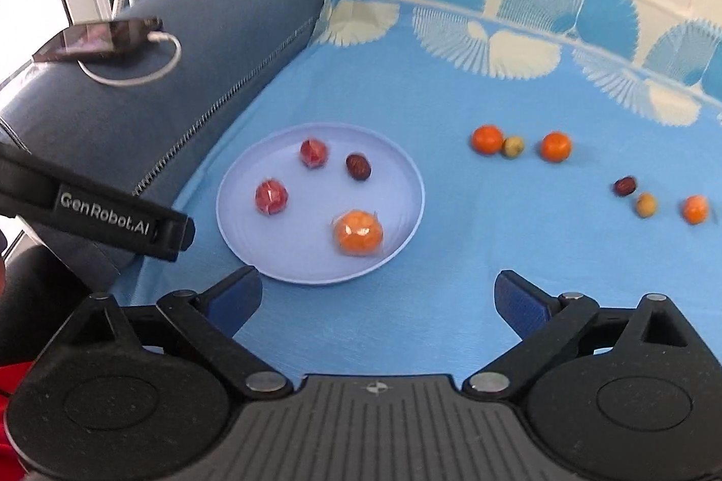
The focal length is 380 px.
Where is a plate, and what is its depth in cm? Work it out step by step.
Pixel: (239, 229)
Endpoints: (215, 204), (424, 204)
Span in pixels = 424 - 215 = 209 px
Physical span ≈ 20.2 cm
Depth = focal length · physical span / span in pixels = 380 · 20.2 / 209 = 36.7 cm
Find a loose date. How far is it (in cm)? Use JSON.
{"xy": [623, 187], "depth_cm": 38.7}
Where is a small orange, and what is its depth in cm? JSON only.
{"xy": [694, 210], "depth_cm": 35.1}
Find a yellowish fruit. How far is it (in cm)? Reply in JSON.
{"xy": [646, 205], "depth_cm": 36.1}
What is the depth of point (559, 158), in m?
0.42
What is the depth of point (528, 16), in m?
0.61
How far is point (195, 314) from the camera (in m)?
0.08
